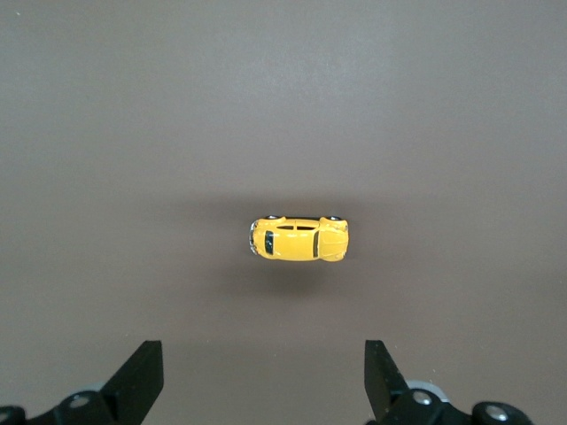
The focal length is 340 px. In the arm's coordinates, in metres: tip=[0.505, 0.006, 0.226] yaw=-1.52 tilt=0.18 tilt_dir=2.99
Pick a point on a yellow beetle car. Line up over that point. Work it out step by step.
Yellow beetle car: at (278, 238)
Spot straight below the gripper: (284, 219)
Gap right in the picture ≈ -0.005 m
Gap up in the picture ≈ -0.016 m
Picture right, in the arm's axes = (cos(yaw), sin(yaw)) = (cos(-1.52), sin(-1.52)) = (0.051, -0.999)
Picture up, in the arm's axes = (-sin(yaw), cos(yaw)) = (0.999, 0.051)
Move = gap right × picture right + gap up × picture up = -0.005 × (0.051, -0.999) + (-0.016) × (0.999, 0.051) = (-0.016, 0.004) m
Goal = tip + move = (0.505, 0.006) + (-0.016, 0.004) = (0.489, 0.010) m
Distance to move = √((-0.016)² + 0.004²) = 0.016 m
Lined up before the move (within 0.02 m)? 0.016 < 0.02, so yes
